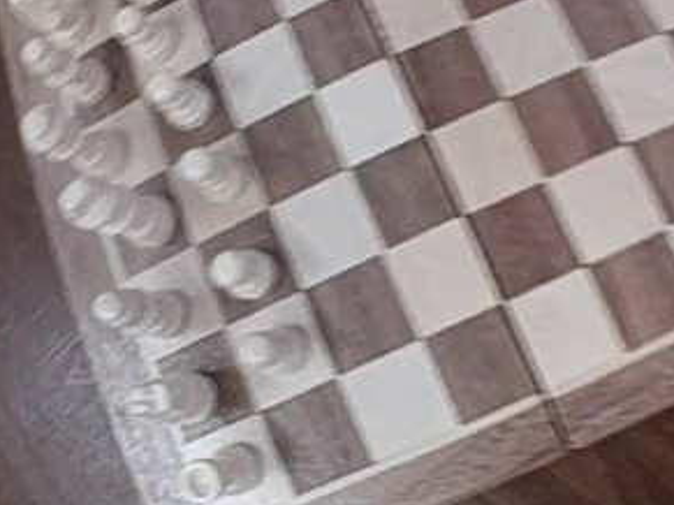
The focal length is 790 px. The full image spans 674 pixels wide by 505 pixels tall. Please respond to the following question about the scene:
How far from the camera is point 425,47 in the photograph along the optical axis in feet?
0.857

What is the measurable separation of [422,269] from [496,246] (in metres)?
0.025

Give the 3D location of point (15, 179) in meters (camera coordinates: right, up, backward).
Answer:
(-0.141, 0.031, -0.324)

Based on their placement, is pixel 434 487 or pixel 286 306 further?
pixel 286 306

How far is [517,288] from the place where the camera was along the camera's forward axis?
0.243 meters

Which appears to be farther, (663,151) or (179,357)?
(179,357)

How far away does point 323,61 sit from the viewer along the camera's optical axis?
26.9 centimetres

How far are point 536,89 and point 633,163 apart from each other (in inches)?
1.60

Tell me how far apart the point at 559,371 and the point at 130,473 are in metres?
0.152

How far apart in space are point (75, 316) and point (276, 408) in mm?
103

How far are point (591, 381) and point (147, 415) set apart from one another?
0.151 m

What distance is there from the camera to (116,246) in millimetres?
279

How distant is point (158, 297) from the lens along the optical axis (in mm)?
262

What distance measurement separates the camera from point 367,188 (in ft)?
0.849

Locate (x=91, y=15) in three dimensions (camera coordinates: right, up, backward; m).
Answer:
(-0.100, 0.093, -0.296)

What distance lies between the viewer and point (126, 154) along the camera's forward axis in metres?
0.284

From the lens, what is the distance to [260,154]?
10.62 inches

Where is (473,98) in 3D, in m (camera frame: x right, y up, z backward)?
(0.045, 0.051, -0.255)

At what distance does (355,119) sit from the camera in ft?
0.864

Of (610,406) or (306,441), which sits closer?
(610,406)

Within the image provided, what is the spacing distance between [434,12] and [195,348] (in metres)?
0.141
